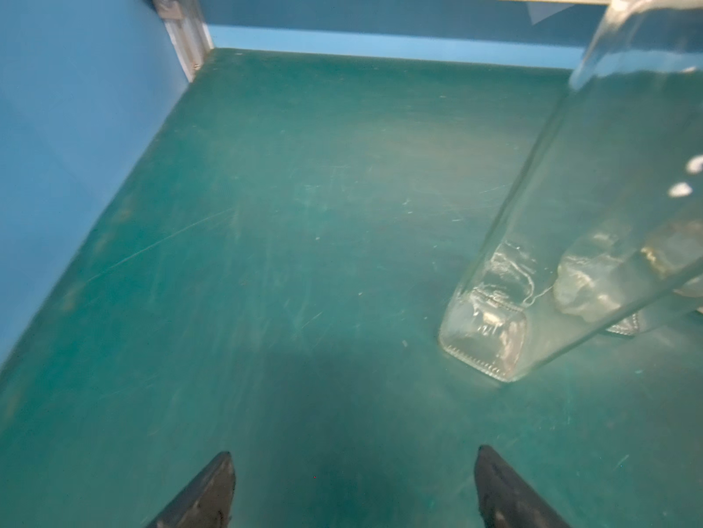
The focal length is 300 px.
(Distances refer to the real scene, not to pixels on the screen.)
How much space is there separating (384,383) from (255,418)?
7.6 centimetres

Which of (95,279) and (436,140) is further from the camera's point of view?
(436,140)

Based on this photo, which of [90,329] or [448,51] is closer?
[90,329]

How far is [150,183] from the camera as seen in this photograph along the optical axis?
262mm

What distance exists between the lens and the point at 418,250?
22.1 cm

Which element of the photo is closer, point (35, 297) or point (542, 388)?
point (542, 388)

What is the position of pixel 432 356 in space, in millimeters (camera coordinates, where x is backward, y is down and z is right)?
(-180, 54, 50)

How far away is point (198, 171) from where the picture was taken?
26.8 centimetres

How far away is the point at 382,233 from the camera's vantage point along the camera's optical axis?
0.230 m

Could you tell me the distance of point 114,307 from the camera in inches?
7.86

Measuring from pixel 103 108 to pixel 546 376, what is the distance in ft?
1.400

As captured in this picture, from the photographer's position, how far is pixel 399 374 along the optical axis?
174 millimetres

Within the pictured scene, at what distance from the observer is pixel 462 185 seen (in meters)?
0.257

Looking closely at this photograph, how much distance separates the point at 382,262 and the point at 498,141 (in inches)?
6.83

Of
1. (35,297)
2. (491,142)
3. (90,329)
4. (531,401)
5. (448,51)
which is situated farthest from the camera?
(448,51)

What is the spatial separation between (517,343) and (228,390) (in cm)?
18.0

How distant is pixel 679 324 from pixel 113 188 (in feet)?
1.574

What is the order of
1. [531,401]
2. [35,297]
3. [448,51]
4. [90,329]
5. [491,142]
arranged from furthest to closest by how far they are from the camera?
[448,51] → [491,142] → [35,297] → [90,329] → [531,401]

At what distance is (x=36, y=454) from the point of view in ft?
0.505

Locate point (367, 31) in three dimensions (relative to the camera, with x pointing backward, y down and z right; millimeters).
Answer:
(-360, -249, 18)

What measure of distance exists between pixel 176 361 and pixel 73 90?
0.253 metres

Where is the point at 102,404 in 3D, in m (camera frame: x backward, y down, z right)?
(-0.167, 0.077, -0.146)

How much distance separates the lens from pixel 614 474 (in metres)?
0.147
